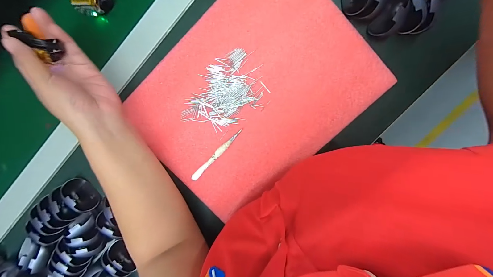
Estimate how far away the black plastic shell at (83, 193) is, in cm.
34.3
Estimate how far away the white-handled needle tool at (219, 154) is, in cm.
33.0
